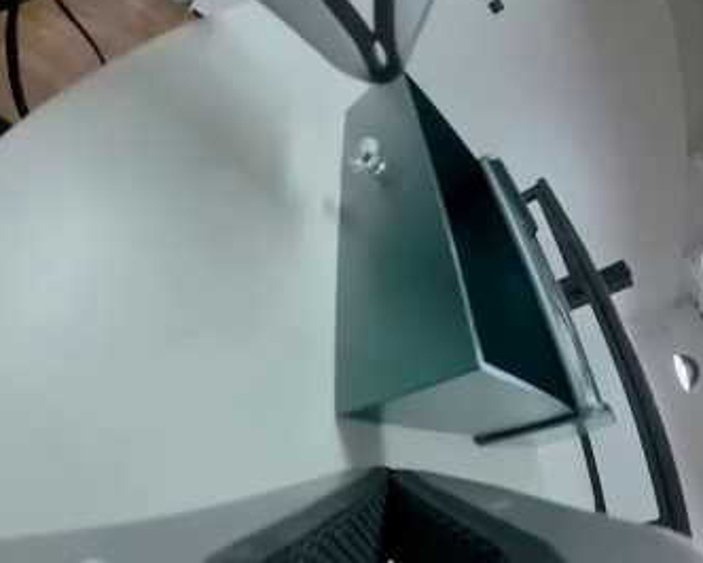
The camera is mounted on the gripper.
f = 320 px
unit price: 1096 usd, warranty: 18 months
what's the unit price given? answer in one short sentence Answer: the unit price is 1096 usd.
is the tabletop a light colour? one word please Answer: yes
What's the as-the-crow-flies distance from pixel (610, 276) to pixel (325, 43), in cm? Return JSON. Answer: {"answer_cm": 196.5}
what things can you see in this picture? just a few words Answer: a drawer-like box with a clear knob, white table, gripper parts, dark frame, cables, wood floor
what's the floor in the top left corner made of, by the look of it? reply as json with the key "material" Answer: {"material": "wood"}
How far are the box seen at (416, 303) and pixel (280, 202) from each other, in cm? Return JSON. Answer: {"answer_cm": 7.8}
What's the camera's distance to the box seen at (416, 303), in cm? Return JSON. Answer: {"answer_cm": 10.3}
